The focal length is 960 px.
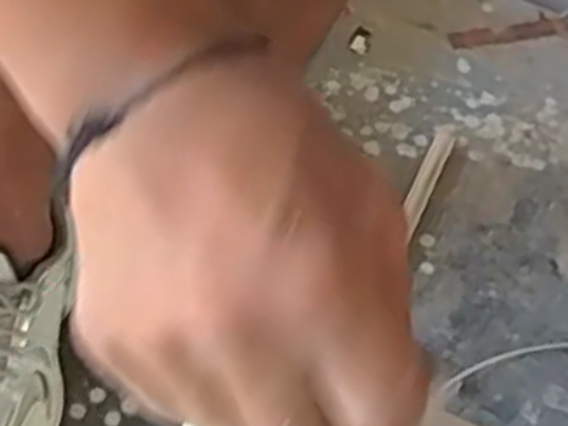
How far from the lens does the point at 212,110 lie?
0.236 m

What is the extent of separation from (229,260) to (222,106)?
0.134 feet

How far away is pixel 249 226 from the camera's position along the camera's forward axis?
0.726 ft

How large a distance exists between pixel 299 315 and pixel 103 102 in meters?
0.078

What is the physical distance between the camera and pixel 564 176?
99.7 centimetres

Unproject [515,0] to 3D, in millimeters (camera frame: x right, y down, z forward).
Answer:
(254, -234, 1115)

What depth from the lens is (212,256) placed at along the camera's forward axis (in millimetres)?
221

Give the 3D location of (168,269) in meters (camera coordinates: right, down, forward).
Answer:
(-0.027, 0.013, 0.225)

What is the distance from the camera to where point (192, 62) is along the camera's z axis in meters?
0.242

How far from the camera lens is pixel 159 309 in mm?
225

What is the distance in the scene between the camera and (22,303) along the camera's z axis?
0.728 meters

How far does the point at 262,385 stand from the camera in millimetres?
226

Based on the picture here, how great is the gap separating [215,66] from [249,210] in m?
0.041

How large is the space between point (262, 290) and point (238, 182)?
0.028m

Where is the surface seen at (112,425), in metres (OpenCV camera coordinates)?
(-0.144, 0.178, 0.791)

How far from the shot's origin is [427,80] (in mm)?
1050
